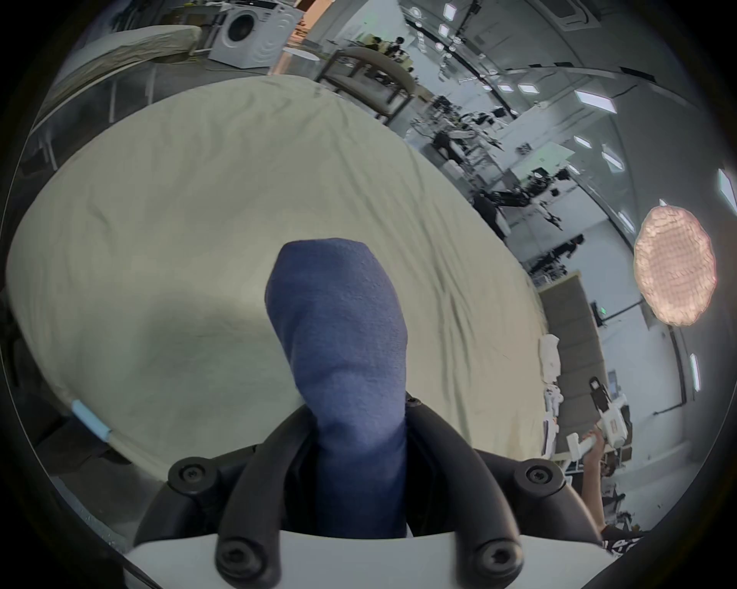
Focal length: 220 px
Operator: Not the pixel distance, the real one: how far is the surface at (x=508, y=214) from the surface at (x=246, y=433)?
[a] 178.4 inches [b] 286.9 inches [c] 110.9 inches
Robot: [a] 178.4 inches
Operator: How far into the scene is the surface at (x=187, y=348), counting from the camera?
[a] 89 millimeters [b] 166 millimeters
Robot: [b] 166 millimeters
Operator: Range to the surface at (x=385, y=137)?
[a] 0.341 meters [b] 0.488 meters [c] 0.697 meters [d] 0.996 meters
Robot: [c] 0.697 meters
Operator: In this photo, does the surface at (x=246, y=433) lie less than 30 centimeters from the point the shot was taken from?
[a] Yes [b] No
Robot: [a] Yes
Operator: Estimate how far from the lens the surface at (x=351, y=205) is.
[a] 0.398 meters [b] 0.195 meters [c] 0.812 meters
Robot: [a] 0.398 meters
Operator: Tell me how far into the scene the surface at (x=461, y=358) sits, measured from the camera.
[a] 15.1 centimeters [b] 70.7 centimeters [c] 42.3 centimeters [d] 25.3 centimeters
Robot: [c] 42.3 centimeters
